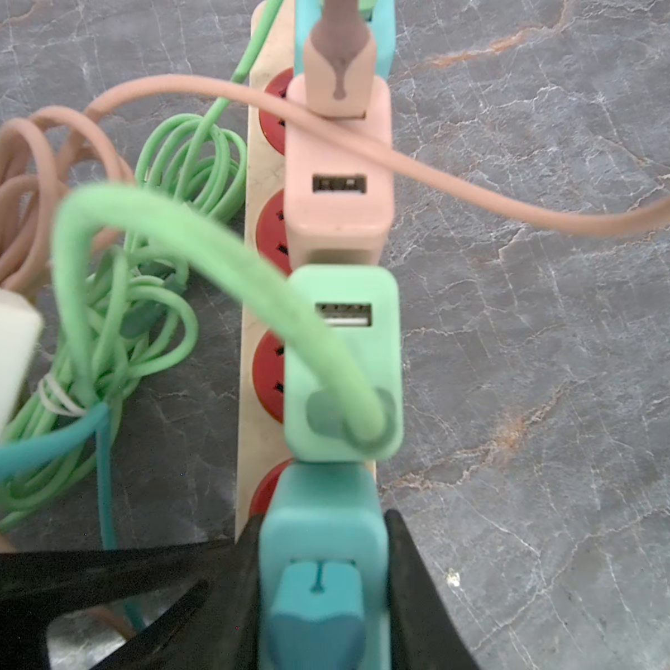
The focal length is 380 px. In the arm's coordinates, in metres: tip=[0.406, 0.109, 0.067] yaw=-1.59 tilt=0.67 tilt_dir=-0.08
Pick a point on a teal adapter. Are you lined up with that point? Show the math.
Teal adapter: at (323, 536)
Where the gripper would land if it went straight down: (320, 540)
Gap right in the picture ~ -0.001 m
Gap up in the picture ~ 0.008 m
Picture right, in the arm's axes = (cos(yaw), sin(yaw)) = (cos(-1.59), sin(-1.59)) = (-0.019, -1.000)
Picture up, in the arm's axes = (-sin(yaw), cos(yaw)) = (1.000, -0.019)
Move = gap right * picture right + gap up * picture up = -0.001 * (-0.019, -1.000) + 0.008 * (1.000, -0.019) = (0.008, 0.001) m
New position = tip + move = (0.406, 0.109) + (0.008, 0.001) = (0.414, 0.110) m
Length of the move = sqrt(0.008**2 + 0.001**2) = 0.008 m
Lined up (within 0.02 m)? 0.008 < 0.02, so yes
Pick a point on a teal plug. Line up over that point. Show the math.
Teal plug: at (316, 624)
Where the gripper would land if it went straight down: (320, 540)
Gap right in the picture ~ -0.002 m
Gap up in the picture ~ -0.002 m
Picture right, in the arm's axes = (cos(yaw), sin(yaw)) = (cos(-1.59), sin(-1.59)) = (-0.019, -1.000)
Picture up, in the arm's axes = (-sin(yaw), cos(yaw)) = (1.000, -0.019)
Move = gap right * picture right + gap up * picture up = -0.002 * (-0.019, -1.000) + (-0.002) * (1.000, -0.019) = (-0.002, 0.002) m
New position = tip + move = (0.406, 0.109) + (-0.002, 0.002) = (0.404, 0.111) m
Length of the move = sqrt((-0.002)**2 + 0.002**2) = 0.003 m
Lined up to begin with (within 0.02 m)? 0.003 < 0.02, so yes
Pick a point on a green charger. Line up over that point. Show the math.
Green charger: at (353, 294)
Where the gripper would land if it went straight down: (320, 540)
Gap right in the picture ~ 0.006 m
Gap up in the picture ~ 0.053 m
Picture right, in the arm's axes = (cos(yaw), sin(yaw)) = (cos(-1.59), sin(-1.59)) = (-0.019, -1.000)
Picture up, in the arm's axes = (-sin(yaw), cos(yaw)) = (1.000, -0.019)
Move = gap right * picture right + gap up * picture up = 0.006 * (-0.019, -1.000) + 0.053 * (1.000, -0.019) = (0.053, -0.007) m
New position = tip + move = (0.406, 0.109) + (0.053, -0.007) = (0.459, 0.102) m
Length of the move = sqrt(0.053**2 + (-0.007)**2) = 0.053 m
Lined up to begin with (within 0.02 m)? 0.053 >= 0.02, so no
